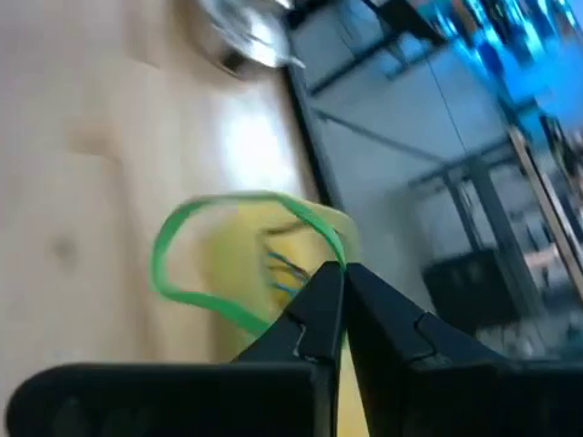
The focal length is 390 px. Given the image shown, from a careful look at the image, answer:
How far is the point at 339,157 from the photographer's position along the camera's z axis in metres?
2.448

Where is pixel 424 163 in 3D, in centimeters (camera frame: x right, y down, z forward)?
(121.5, -50.4, 353.7)

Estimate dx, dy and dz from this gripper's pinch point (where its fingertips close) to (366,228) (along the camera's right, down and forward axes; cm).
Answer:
(43.6, 4.4, 226.0)

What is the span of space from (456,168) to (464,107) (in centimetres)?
108.9

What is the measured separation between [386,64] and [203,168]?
3685mm

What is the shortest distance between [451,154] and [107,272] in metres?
4.036

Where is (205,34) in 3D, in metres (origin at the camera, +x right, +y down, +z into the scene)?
(-0.085, -0.184, 0.398)

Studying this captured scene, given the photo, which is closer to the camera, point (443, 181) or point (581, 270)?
point (581, 270)

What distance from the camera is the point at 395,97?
3573 mm

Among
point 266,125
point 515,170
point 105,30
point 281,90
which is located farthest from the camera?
point 515,170

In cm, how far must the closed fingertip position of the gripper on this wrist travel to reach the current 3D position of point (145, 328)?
19.7

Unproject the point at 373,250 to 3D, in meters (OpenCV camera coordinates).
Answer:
(0.490, 0.191, 2.335)

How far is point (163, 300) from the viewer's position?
279 millimetres

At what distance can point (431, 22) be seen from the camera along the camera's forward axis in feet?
4.809

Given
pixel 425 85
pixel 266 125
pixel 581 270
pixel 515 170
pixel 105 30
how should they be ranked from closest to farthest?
pixel 105 30
pixel 266 125
pixel 581 270
pixel 515 170
pixel 425 85

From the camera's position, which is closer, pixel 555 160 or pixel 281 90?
pixel 281 90

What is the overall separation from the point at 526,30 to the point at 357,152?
7.308 ft

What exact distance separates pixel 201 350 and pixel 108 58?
238 mm

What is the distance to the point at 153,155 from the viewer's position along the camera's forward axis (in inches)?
12.50

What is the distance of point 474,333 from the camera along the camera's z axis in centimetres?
245.7

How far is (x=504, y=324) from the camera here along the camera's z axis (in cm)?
235.2

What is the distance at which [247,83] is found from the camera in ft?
1.466

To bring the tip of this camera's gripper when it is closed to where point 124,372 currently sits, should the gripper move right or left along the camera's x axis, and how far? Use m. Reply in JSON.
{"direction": "left", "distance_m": 0.031}

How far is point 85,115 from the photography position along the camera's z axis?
28.6 cm

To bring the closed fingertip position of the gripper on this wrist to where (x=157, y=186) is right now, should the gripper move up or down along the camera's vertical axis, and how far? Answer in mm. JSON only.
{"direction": "up", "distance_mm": 43}

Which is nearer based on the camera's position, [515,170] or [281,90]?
[281,90]

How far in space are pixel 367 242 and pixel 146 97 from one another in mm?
2087
